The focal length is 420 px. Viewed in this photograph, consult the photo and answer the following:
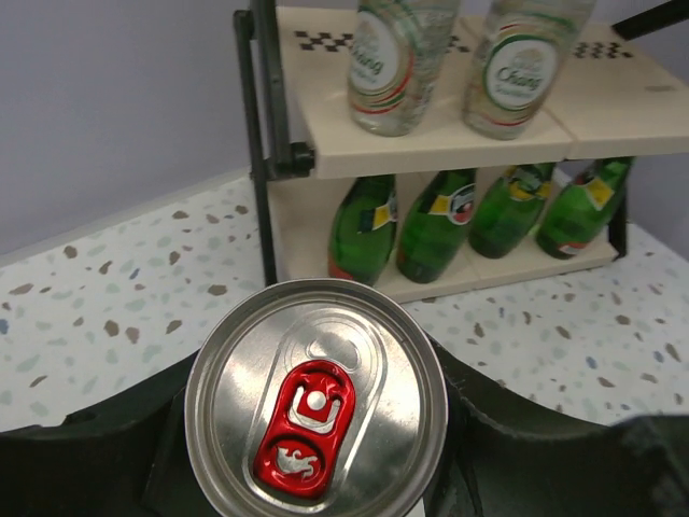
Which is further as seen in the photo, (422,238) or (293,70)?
(422,238)

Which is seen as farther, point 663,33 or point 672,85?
point 663,33

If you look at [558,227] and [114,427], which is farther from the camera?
[558,227]

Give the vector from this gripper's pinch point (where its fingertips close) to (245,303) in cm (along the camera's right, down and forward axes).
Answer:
(-1.5, -1.6, -5.8)

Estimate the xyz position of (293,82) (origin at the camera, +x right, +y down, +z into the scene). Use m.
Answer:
(-0.049, -0.151, 0.351)

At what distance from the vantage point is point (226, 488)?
0.250ft

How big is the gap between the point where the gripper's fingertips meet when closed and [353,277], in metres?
0.305

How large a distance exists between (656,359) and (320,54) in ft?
1.758

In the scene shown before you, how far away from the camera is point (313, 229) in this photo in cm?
52.7

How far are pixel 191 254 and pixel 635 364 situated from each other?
1.838ft

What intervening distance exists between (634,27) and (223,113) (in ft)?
1.768

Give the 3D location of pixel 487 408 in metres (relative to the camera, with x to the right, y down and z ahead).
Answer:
(0.024, 0.026, 0.075)

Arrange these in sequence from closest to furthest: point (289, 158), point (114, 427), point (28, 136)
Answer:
point (114, 427) → point (289, 158) → point (28, 136)

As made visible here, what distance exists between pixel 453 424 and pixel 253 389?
0.040 m

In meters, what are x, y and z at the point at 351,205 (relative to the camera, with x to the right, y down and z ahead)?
(0.000, -0.054, 0.399)

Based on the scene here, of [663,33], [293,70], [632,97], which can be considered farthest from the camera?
[663,33]

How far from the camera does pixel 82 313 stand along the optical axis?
17.15 inches

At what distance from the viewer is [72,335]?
1.379 feet

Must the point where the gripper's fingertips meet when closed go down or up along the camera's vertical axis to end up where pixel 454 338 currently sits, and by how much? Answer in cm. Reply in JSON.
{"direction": "down", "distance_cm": 6.6}

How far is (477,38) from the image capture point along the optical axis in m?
0.468

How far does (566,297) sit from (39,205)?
0.653m

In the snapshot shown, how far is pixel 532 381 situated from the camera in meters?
0.475

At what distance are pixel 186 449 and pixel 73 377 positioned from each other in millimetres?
399

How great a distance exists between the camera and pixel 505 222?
0.497 meters

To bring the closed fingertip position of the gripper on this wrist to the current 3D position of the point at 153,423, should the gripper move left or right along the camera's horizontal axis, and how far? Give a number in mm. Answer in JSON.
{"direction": "left", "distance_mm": 25}

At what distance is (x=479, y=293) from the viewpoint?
0.541 metres

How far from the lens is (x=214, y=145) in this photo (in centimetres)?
56.3
